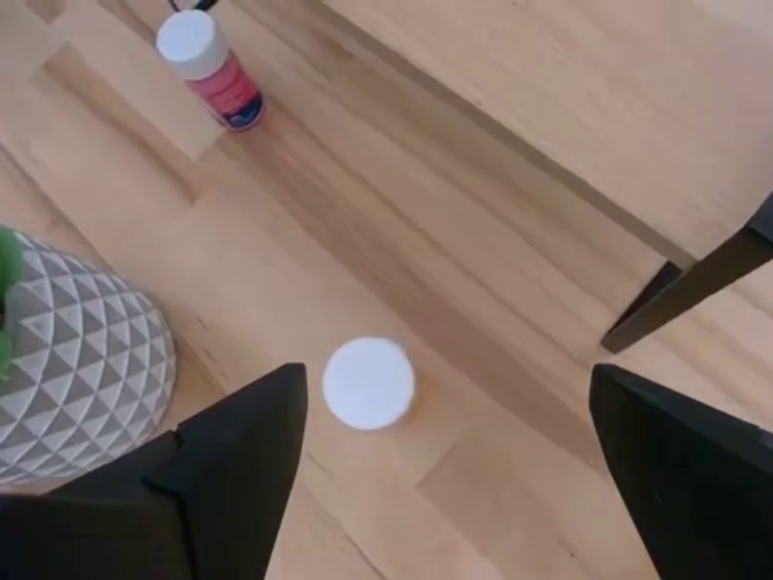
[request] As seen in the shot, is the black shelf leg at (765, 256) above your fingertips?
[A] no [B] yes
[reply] B
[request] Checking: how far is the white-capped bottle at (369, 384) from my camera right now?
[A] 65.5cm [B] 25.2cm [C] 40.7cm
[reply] B
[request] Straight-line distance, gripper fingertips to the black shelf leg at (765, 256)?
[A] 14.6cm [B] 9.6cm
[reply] B
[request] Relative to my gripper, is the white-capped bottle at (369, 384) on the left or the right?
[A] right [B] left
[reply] B
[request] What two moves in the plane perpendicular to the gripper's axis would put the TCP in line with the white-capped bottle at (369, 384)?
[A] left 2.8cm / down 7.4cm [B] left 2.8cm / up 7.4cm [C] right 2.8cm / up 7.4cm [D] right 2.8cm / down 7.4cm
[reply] A
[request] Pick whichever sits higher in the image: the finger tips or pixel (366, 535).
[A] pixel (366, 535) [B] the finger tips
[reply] B
